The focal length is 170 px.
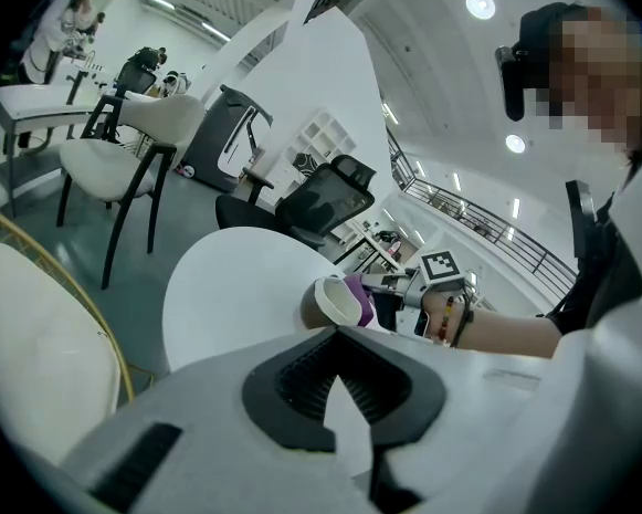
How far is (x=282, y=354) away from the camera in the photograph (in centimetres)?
7.6

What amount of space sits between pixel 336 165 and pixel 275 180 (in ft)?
5.927

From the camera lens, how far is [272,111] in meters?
2.097

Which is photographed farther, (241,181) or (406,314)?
(241,181)

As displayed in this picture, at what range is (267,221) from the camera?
1.016 meters

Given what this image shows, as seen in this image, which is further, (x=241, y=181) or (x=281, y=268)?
(x=241, y=181)

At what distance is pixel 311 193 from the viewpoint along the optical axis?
108.5cm

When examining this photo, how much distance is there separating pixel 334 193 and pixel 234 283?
3.114 ft

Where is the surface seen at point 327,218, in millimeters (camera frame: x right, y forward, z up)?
(40, 1005, 237)

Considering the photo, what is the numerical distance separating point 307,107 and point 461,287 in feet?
10.725

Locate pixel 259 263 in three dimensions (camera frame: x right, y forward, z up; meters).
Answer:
(-0.113, 0.299, -0.013)

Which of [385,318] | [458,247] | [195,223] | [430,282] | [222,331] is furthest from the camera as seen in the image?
[458,247]

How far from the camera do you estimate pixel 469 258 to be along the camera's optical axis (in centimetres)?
368.3

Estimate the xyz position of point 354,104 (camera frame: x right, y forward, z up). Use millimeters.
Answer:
(571, 2355, 2807)

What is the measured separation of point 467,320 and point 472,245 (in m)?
4.858

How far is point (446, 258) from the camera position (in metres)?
0.238

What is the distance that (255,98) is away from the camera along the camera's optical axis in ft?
6.215

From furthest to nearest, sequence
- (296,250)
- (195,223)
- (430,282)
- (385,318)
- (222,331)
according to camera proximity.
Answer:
(195,223) > (296,250) > (385,318) > (430,282) > (222,331)

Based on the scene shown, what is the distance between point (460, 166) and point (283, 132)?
18.711ft

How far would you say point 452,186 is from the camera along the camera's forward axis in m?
4.881

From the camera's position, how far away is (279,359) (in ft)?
0.231

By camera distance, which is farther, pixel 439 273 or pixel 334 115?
pixel 334 115

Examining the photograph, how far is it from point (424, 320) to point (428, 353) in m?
0.203
